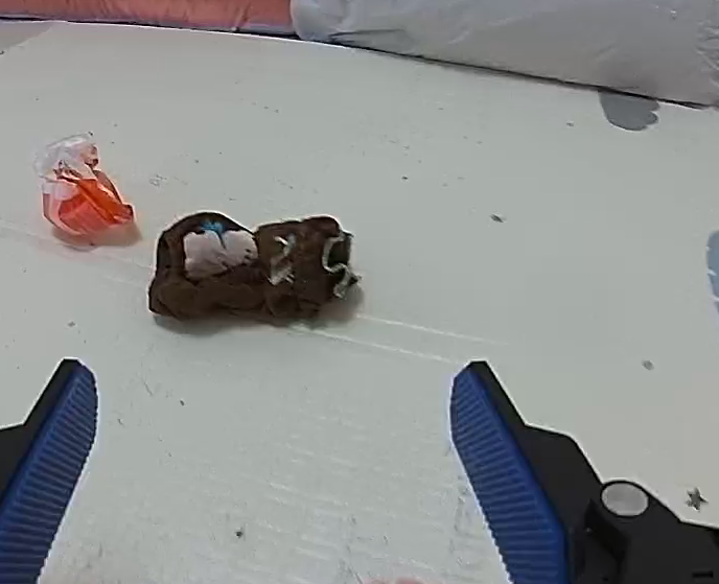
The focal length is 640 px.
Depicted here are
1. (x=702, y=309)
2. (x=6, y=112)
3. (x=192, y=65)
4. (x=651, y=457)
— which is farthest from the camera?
(x=192, y=65)

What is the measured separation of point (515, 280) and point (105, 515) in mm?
304

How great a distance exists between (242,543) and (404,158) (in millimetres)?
352

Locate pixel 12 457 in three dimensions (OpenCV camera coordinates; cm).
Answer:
(-5.0, 2.6, 8.4)

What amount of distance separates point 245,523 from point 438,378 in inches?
5.64

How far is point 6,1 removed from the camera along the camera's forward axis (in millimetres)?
767

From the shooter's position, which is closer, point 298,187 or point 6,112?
point 298,187

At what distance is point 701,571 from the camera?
76 mm

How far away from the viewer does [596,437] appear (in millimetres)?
355

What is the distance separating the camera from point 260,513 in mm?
320

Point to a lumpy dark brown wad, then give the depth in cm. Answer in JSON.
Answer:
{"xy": [254, 270], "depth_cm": 39.7}

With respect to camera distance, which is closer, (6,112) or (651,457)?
(651,457)

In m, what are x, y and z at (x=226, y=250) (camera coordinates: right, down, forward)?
(-0.084, -0.026, 0.401)

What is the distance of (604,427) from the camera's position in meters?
0.360

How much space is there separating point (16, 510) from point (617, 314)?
1.352 feet

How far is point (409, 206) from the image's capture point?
49.9 centimetres

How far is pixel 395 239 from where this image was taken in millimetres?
470

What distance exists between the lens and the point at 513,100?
0.619 meters
